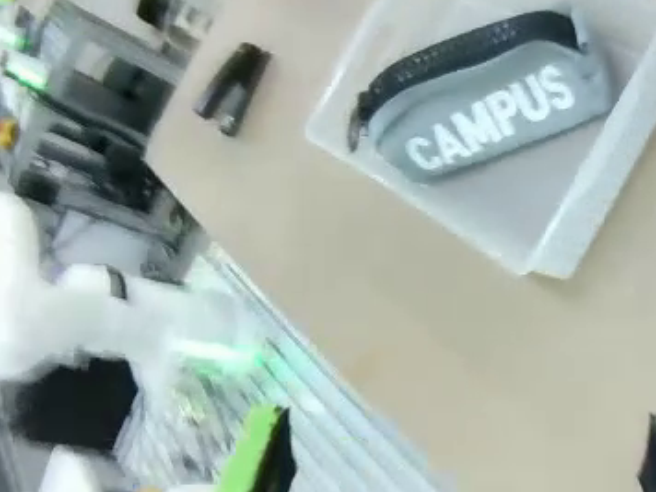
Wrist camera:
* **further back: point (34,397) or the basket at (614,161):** point (34,397)
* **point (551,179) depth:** 50.4 cm
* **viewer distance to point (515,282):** 50.9 cm
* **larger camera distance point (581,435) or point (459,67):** point (459,67)
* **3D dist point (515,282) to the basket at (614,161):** 12.9 cm
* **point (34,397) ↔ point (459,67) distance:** 195.6 cm
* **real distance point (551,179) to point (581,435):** 20.1 cm
